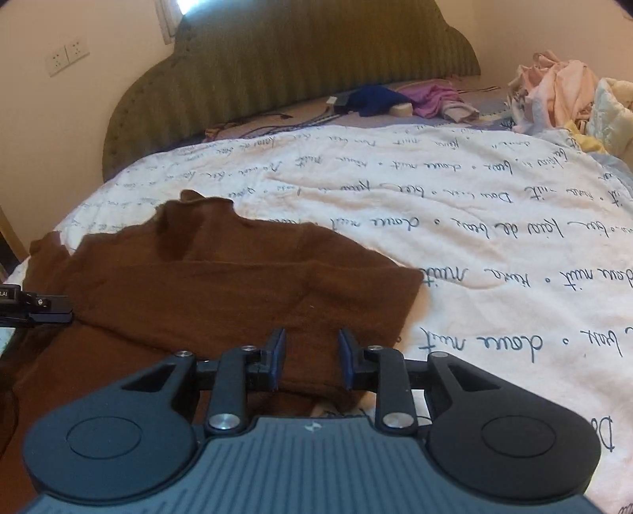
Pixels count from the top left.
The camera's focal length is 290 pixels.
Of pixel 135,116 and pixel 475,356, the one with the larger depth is pixel 135,116.
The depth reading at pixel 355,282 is twenty-two centimetres.
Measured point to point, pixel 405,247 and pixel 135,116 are ninety-nine centimetres apart.
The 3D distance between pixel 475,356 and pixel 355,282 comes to ten centimetres.
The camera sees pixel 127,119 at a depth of seventy-seven centimetres.
